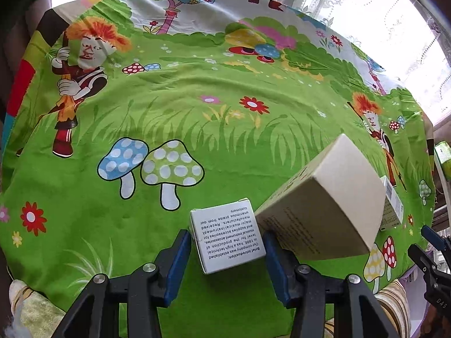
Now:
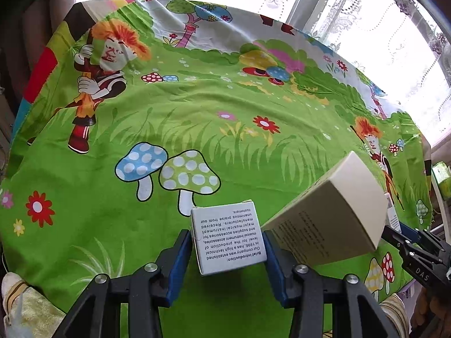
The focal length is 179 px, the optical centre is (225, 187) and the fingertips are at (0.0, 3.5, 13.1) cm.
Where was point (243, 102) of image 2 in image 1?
[229, 83]
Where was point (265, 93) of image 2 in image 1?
[253, 72]
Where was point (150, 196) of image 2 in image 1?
[133, 192]
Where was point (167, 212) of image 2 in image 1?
[150, 207]
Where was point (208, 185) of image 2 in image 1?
[191, 175]
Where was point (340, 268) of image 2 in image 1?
[340, 260]
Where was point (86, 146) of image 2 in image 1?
[70, 149]
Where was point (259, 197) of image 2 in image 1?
[247, 185]
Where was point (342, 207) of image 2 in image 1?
[331, 206]
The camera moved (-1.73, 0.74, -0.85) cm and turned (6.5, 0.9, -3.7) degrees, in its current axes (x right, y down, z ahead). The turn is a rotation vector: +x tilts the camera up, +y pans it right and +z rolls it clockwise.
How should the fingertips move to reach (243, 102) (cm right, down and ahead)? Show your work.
In image 1: (229, 83)
Lens distortion: too large to triangulate
Estimated depth ≈ 25.2 cm
Right of the camera ≈ 2.9 cm
Down from the camera ≈ -13.0 cm
Offset = (right, down, depth) − fingertips = (2.9, -13.0, 25.2) − (0.0, 3.5, 13.1) = (2.9, -16.5, 12.1) cm
Between the fingers? no
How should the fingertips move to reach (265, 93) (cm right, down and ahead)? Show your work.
In image 1: (253, 72)
Lens distortion: noticeable, but triangulation still works here
Corrected for the turn = (253, 72) rotated by (-6.5, -0.9, 3.7) degrees = (255, 101)
Shift in x = 255 − 265 = -10 px
Pixels from centre = 255 − 225 = 30 px
Depth = (focal length × move right − pixels from centre × move ahead) / shift = (179 × (-1.73) − 30 × (-0.85)) / (-10) = (-309.67 − (-25.5)) / (-10) = -284.17 / (-10) = 28.4 cm
Right of the camera ≈ 7.2 cm
Down from the camera ≈ -16.9 cm
Offset = (right, down, depth) − fingertips = (7.2, -16.9, 28.4) − (0.0, 3.5, 13.1) = (7.2, -20.4, 15.3) cm
Between the fingers? no
